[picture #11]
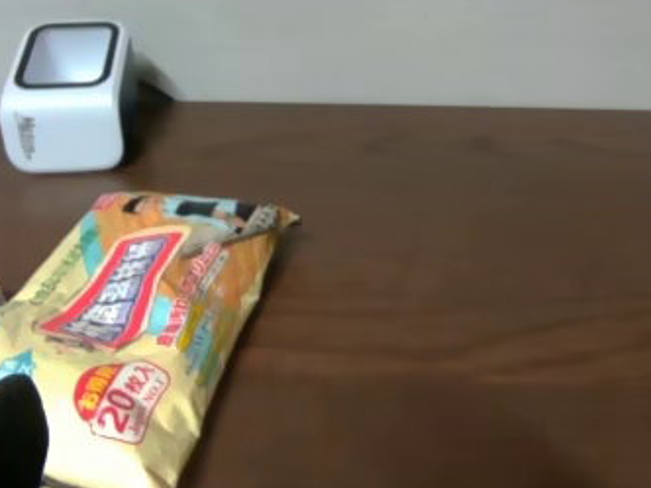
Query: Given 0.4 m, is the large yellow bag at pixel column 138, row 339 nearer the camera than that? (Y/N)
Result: Y
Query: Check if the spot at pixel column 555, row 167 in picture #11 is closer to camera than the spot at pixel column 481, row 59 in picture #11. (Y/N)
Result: Y
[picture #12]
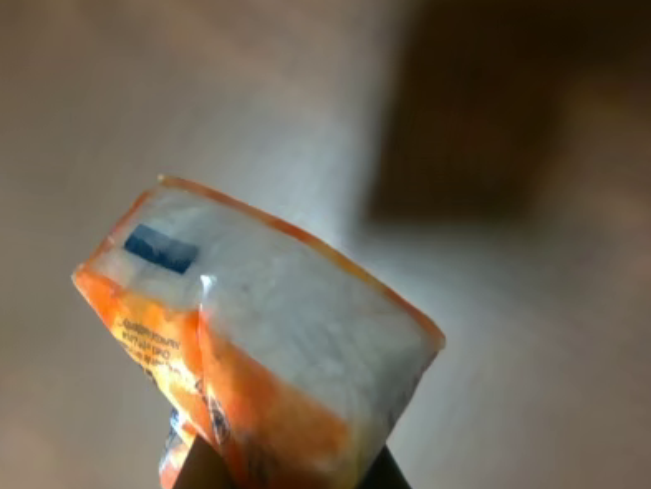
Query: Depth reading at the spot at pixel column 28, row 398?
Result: Approx. 0.240 m
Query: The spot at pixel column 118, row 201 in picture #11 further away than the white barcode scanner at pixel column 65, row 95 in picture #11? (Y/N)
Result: N
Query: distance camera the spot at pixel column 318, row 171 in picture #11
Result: Approx. 0.497 m
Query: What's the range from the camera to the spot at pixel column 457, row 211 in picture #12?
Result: Approx. 0.143 m
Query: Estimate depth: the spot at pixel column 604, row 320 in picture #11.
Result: Approx. 0.348 m
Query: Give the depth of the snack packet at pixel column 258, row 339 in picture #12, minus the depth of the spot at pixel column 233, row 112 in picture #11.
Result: -0.518 m
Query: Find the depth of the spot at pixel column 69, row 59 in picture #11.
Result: Approx. 0.498 m
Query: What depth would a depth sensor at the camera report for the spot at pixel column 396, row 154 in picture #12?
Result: Approx. 0.142 m
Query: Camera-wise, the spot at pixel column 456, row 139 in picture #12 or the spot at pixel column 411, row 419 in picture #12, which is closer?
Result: The spot at pixel column 456, row 139 in picture #12
